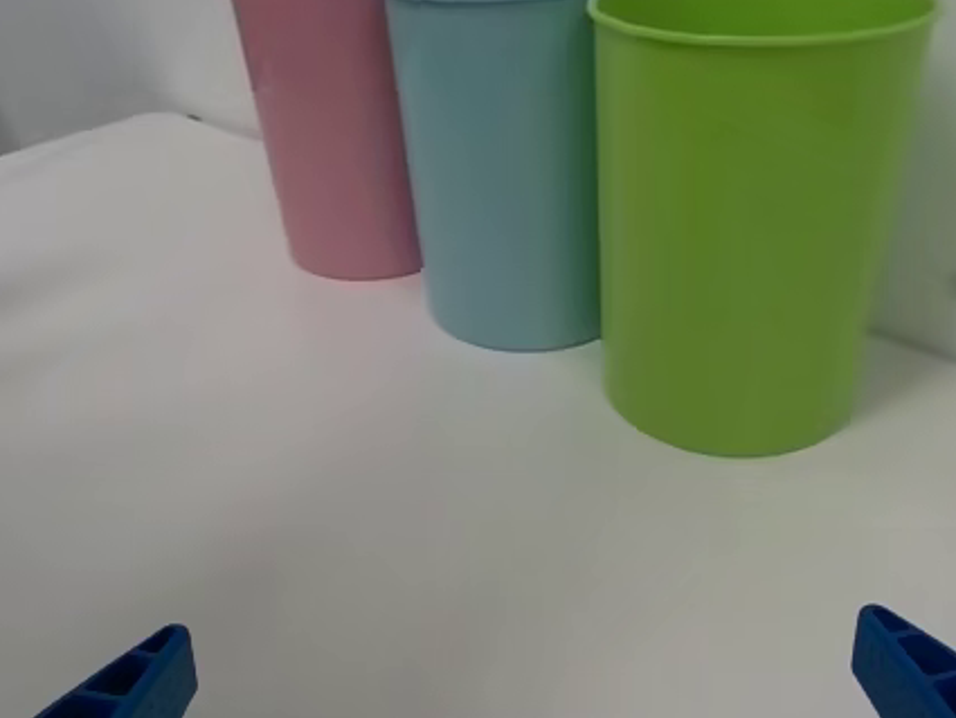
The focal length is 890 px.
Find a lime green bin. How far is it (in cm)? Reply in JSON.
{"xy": [752, 167], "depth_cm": 39.4}
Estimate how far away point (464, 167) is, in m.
0.53
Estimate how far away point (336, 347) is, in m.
0.61
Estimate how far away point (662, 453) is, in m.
0.50
